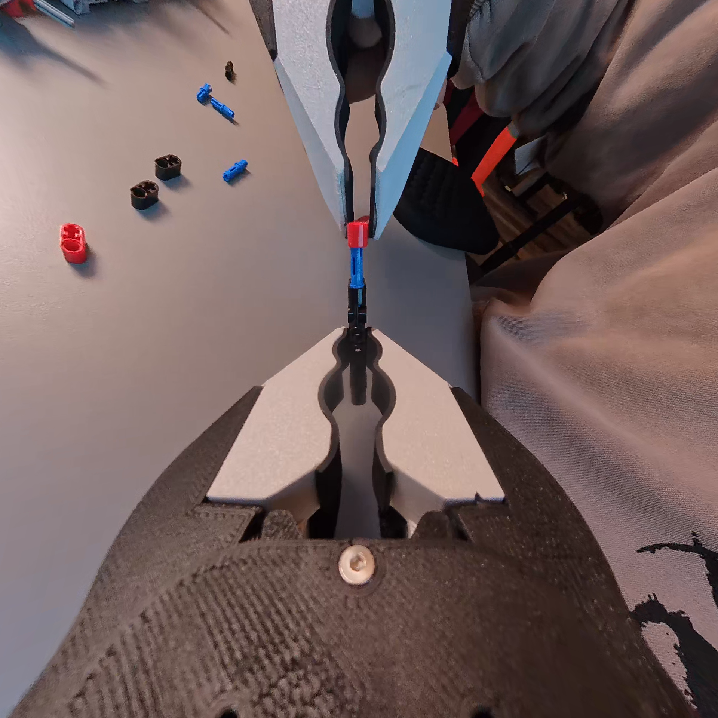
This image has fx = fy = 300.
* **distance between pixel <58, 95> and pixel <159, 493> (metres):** 0.221
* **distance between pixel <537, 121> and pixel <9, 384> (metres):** 0.415
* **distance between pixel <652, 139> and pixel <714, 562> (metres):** 0.305
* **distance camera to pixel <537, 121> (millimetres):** 285
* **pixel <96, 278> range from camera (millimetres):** 134
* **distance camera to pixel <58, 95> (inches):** 6.2
